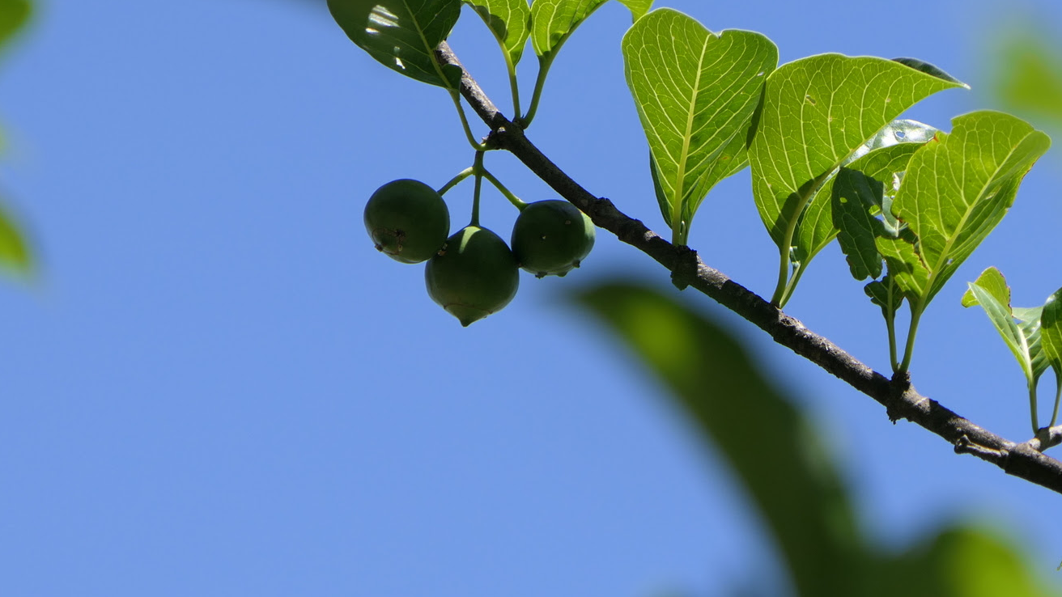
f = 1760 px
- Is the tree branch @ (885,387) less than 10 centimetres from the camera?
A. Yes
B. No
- B
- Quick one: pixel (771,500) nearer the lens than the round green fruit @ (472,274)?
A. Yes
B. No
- A
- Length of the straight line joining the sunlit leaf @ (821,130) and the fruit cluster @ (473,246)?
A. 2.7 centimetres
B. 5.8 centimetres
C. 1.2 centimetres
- B
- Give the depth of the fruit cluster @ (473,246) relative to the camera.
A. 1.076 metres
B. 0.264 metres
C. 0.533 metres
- B
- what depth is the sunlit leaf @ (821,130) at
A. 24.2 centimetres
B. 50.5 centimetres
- A
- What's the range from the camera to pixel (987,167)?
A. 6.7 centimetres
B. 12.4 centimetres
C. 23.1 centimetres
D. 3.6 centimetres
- C
